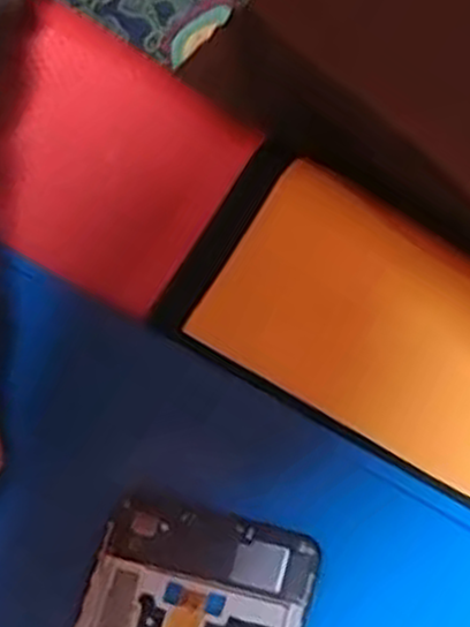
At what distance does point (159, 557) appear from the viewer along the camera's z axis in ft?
0.95

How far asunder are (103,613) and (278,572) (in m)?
0.06

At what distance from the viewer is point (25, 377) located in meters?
0.32

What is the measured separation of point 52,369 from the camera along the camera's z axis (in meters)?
0.32

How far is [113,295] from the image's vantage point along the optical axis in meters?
0.33

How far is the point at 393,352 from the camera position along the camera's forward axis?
0.32 meters

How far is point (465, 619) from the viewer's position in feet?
0.91

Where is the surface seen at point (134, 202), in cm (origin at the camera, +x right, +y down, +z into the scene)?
(-3.8, -4.2, 34.4)

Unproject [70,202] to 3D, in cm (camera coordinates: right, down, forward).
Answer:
(-6.2, -4.2, 34.7)

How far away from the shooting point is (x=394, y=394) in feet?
1.03

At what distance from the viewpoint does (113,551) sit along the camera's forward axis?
291mm

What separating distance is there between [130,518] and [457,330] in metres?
0.13

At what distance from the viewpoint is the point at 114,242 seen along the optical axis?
33.7cm

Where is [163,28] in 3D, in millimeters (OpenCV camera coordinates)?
(-89, -367, 1170)
